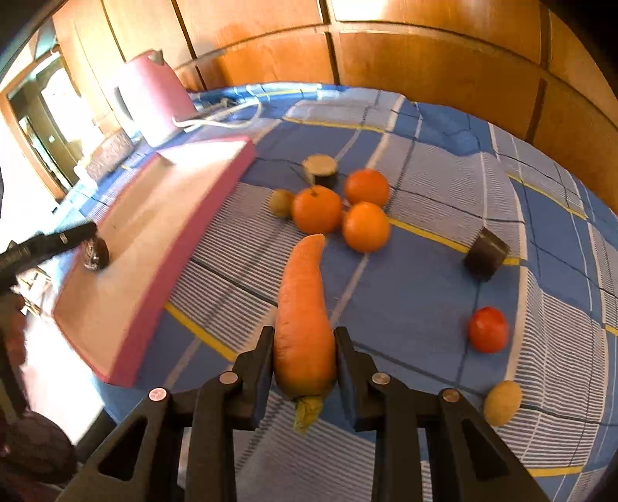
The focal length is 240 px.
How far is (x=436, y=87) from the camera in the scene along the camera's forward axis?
0.272 m

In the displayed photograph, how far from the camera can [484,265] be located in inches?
5.13

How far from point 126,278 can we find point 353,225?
233 mm

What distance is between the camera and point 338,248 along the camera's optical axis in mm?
184

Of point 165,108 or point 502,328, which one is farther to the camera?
point 165,108

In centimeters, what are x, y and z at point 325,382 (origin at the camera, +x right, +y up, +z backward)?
(0.9, -4.8, -9.3)

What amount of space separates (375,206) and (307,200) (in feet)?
0.170

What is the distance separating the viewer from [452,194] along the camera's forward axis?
19.7cm

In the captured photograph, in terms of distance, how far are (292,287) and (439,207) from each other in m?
0.162

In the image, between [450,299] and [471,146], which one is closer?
[450,299]

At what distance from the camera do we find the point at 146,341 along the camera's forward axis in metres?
0.157

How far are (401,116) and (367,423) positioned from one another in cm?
35.5

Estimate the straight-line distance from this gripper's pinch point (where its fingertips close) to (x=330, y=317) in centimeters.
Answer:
3.0

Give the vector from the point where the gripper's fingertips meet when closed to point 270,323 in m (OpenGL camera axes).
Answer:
(-0.023, 0.000, -0.027)

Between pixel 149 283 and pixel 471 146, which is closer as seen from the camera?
pixel 149 283

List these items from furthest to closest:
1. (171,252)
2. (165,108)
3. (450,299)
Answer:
(165,108), (171,252), (450,299)

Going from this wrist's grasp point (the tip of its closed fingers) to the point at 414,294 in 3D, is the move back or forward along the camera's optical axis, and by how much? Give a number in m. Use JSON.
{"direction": "forward", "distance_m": 0.023}

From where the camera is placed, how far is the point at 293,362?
0.095m

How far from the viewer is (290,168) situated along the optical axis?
0.255 meters

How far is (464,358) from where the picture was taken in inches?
4.73

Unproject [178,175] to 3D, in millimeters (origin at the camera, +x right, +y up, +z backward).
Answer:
(-181, 136, -291)

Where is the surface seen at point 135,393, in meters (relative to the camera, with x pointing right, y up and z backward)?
(-0.138, -0.101, -0.138)

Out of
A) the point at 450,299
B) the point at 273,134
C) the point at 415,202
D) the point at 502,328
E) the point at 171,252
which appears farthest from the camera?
the point at 273,134

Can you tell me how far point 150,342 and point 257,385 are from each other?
0.464 feet

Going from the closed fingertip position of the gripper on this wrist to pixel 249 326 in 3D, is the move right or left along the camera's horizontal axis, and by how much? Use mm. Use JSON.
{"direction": "left", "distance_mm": 39}

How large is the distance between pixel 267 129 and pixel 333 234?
0.790 feet

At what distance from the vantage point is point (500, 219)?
164mm
